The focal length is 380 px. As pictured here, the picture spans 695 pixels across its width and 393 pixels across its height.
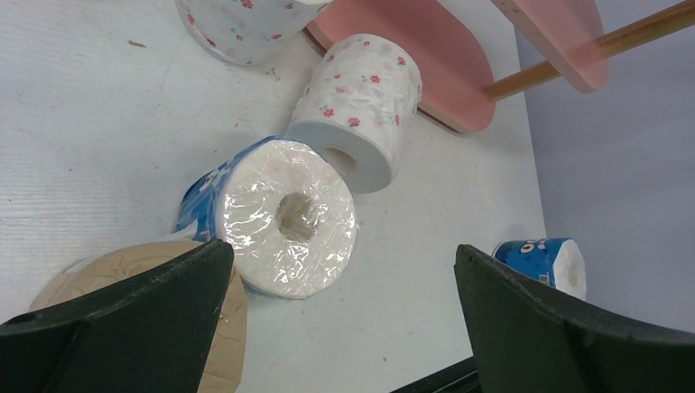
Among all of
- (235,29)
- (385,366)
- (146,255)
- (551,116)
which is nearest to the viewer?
(146,255)

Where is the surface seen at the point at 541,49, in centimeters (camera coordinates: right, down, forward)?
(19.9, -15.1, 38.9)

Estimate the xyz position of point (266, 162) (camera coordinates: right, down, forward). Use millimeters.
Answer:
(-53, -23, 257)

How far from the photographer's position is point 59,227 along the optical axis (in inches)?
10.42

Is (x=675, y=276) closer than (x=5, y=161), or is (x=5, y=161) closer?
(x=5, y=161)

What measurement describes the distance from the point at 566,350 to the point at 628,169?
77.4 centimetres

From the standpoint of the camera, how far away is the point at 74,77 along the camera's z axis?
0.286 m

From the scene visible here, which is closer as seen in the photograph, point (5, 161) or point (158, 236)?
point (5, 161)

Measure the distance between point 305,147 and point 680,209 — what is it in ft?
2.235

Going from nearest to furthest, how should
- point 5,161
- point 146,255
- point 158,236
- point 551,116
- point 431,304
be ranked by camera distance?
1. point 146,255
2. point 5,161
3. point 158,236
4. point 431,304
5. point 551,116

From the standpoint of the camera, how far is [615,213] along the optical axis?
0.691 metres

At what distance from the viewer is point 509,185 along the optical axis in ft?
2.216

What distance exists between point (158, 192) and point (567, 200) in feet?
2.431

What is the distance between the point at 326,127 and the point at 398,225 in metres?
0.200

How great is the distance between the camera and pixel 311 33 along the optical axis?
440mm

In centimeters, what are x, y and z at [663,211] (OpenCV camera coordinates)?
(54.2, 2.5, 63.8)

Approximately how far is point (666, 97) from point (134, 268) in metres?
0.820

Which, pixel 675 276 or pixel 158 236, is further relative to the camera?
pixel 675 276

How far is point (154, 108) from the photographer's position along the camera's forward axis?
31.8cm

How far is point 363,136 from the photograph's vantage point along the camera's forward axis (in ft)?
1.046

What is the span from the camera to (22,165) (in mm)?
259

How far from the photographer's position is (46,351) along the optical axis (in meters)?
0.061

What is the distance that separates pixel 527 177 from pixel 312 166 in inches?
22.94
